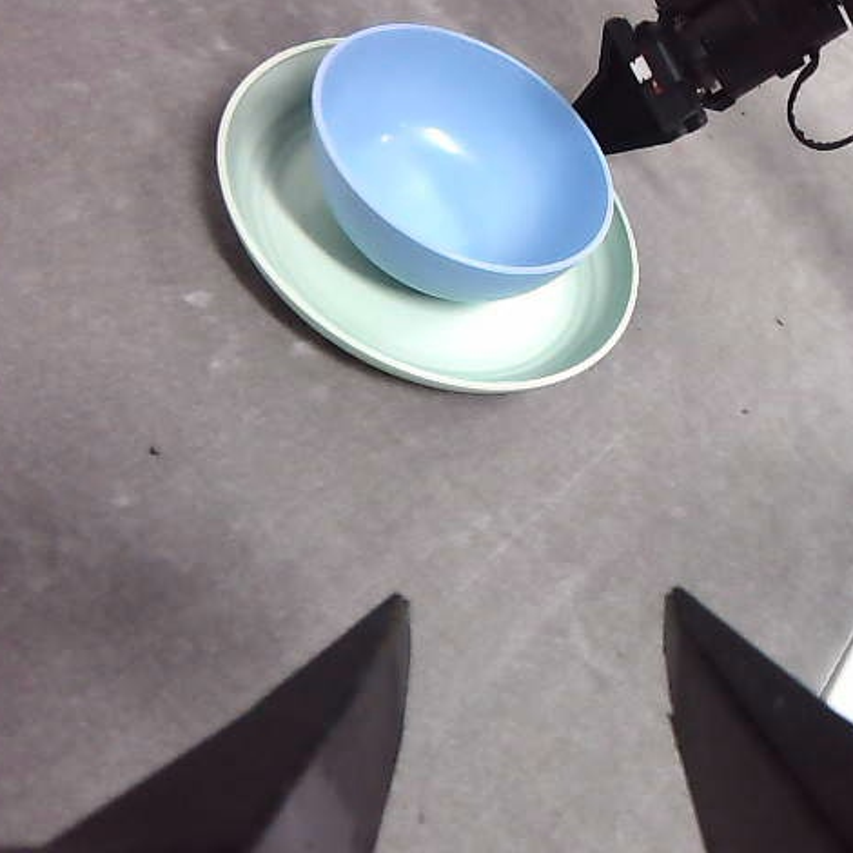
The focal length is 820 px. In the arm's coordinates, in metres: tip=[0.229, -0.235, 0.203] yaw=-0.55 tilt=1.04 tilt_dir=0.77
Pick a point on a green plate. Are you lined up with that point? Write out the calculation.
Green plate: at (532, 340)
Going straight down, the gripper lands at: (324, 829)
Error right in the picture ≈ 0.062 m
Error up in the picture ≈ 0.212 m
Picture right, in the arm's axes = (cos(yaw), sin(yaw)) = (cos(-0.55), sin(-0.55)) = (0.853, -0.523)
Picture up, in the arm's axes = (-sin(yaw), cos(yaw)) = (0.523, 0.853)
Move = error right × picture right + error up × picture up = 0.062 × (0.853, -0.523) + 0.212 × (0.523, 0.853) = (0.164, 0.148) m
New position = tip + move = (0.229, -0.235) + (0.164, 0.148) = (0.393, -0.087) m
Length of the move = √(0.164² + 0.148²) = 0.221 m
Lined up (within 0.02 m)? 0.221 ≥ 0.02, so no
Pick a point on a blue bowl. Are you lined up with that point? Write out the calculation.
Blue bowl: at (467, 180)
Going straight down, the gripper lands at: (324, 829)
Error right in the picture ≈ 0.021 m
Error up in the picture ≈ 0.292 m
Picture right, in the arm's axes = (cos(yaw), sin(yaw)) = (cos(-0.55), sin(-0.55)) = (0.853, -0.523)
Picture up, in the arm's axes = (-sin(yaw), cos(yaw)) = (0.523, 0.853)
Move = error right × picture right + error up × picture up = 0.021 × (0.853, -0.523) + 0.292 × (0.523, 0.853) = (0.171, 0.238) m
New position = tip + move = (0.229, -0.235) + (0.171, 0.238) = (0.400, 0.003) m
Length of the move = √(0.171² + 0.238²) = 0.293 m
Lined up (within 0.02 m)? 0.293 ≥ 0.02, so no
